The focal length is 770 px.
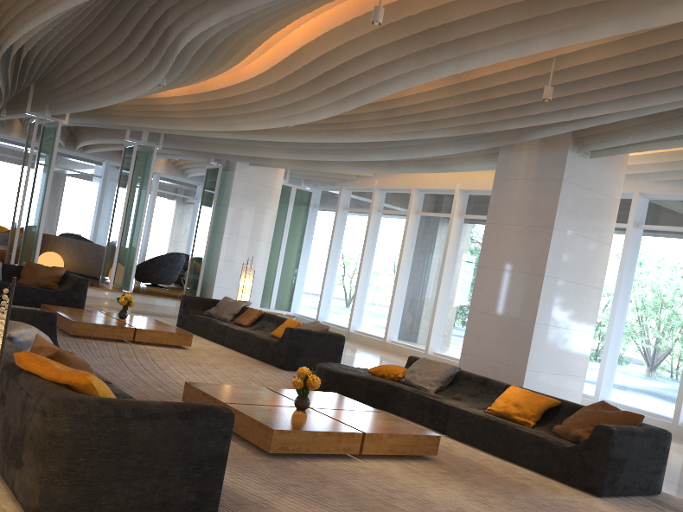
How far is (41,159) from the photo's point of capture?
650 inches

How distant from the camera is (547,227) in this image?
986 cm

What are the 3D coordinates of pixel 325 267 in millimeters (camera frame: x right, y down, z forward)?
(-379, 288, 18525)

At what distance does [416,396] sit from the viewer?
7936mm

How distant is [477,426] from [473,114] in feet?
14.3

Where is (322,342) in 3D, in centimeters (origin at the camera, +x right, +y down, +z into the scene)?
(-26, 118, 1041)

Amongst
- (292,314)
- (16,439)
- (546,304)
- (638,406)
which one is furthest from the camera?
(292,314)

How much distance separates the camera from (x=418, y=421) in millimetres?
7853

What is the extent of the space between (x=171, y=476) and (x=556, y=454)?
370cm

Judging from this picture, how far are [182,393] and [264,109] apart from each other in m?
5.88

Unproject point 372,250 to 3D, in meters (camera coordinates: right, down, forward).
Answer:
(0.70, -0.12, 17.44)

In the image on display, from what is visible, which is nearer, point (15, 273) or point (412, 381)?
point (412, 381)

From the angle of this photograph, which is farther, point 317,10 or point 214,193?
point 214,193

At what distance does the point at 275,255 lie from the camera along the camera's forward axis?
750 inches

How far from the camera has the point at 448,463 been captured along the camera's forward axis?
20.5ft

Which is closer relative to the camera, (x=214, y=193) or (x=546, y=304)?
(x=546, y=304)

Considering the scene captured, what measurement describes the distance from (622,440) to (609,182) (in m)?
5.20

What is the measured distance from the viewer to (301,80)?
10.3 meters

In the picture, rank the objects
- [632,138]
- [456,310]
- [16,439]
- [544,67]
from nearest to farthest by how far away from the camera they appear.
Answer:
[16,439] → [544,67] → [632,138] → [456,310]

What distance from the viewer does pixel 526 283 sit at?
32.8ft

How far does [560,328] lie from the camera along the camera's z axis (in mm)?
10032

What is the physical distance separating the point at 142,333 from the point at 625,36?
6.80 metres

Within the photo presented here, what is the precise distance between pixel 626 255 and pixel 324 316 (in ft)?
27.9
